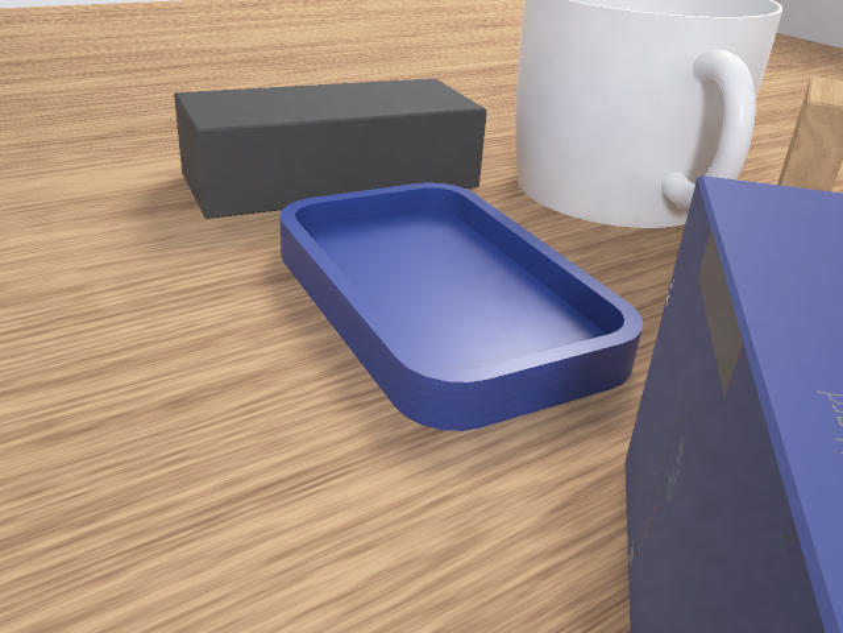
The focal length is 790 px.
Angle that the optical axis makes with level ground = 31°
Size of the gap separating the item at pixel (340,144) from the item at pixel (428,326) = 2.3 cm
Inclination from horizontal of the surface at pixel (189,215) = 0°
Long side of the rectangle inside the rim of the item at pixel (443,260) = 11.1 cm
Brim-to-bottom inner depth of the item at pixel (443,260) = 1.0 cm
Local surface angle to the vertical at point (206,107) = 90°
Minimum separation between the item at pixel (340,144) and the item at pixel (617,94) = 1.4 cm
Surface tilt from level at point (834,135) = 90°
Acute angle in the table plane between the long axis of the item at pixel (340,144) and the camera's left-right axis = 24°
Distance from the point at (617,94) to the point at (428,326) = 12.1 cm
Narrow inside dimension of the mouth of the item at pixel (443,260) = 6.6 cm
